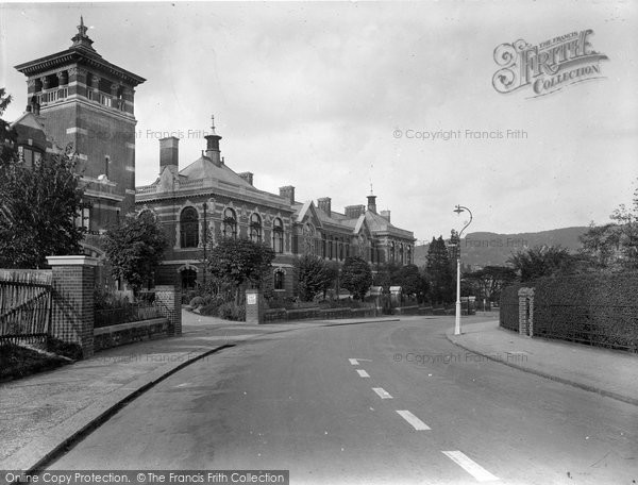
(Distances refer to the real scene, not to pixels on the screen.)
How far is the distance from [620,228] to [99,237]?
29224 millimetres

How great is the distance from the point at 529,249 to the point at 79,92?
126ft

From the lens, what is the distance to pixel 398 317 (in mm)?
52625

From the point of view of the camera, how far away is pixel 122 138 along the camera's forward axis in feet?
137

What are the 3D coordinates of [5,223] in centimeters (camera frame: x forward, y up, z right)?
(1762, 57, -956)

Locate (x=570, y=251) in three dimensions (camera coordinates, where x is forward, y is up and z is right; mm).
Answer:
(55844, -875, 24335)

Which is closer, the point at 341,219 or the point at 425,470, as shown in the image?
the point at 425,470

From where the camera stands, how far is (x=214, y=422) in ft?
23.4

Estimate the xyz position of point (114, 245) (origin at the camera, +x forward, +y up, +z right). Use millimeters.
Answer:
(34438, -159, -12215)

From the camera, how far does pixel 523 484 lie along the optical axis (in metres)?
4.84

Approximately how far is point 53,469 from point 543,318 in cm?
1933

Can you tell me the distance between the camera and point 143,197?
49906 millimetres

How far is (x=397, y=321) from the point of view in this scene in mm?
43094

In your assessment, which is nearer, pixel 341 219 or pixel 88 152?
pixel 88 152

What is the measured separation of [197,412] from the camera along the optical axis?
7895 mm

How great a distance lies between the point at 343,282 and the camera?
59.1 meters

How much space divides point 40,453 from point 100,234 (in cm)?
3310

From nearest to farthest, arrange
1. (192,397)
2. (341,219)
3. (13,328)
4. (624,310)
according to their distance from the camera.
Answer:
1. (192,397)
2. (13,328)
3. (624,310)
4. (341,219)

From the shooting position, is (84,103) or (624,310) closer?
(624,310)

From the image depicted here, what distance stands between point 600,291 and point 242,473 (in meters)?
14.9

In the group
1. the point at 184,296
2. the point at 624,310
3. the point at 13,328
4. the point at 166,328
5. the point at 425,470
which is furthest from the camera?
the point at 184,296

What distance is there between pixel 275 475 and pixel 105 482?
1498 millimetres

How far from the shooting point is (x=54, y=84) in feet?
131
